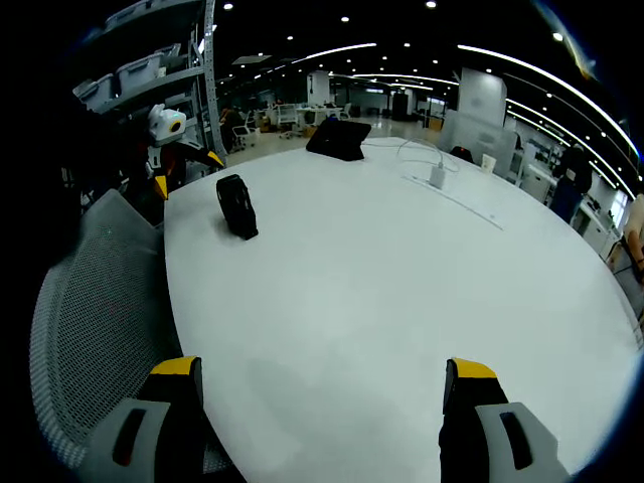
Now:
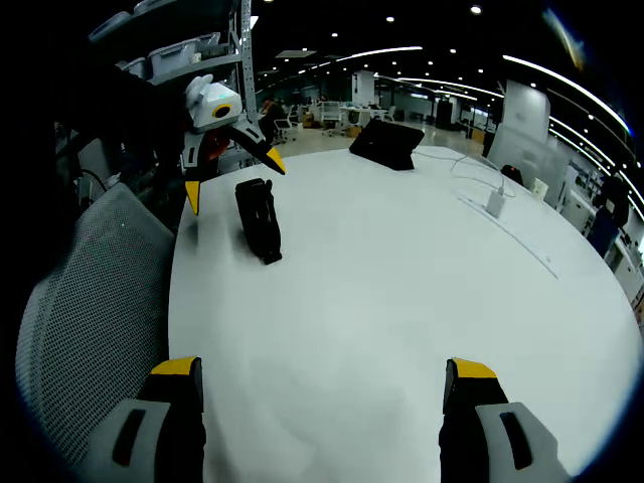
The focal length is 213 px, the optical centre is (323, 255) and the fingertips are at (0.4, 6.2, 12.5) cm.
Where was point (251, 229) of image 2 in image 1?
[232, 214]
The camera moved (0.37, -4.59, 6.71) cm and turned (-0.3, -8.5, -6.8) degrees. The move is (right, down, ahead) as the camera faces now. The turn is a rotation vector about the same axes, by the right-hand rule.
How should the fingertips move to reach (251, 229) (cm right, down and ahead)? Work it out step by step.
Same point in image 1: (232, 214)
Lens distortion: too large to triangulate
Estimated depth ≈ 25.4 cm
Right of the camera ≈ -9.1 cm
Down from the camera ≈ -3.2 cm
From the fingertips = (right, down, depth) − fingertips = (-9.1, -3.2, 25.4) − (0.4, 6.2, 12.5) = (-9.5, -9.4, 12.9) cm
Would the fingertips close on that exact spot? no
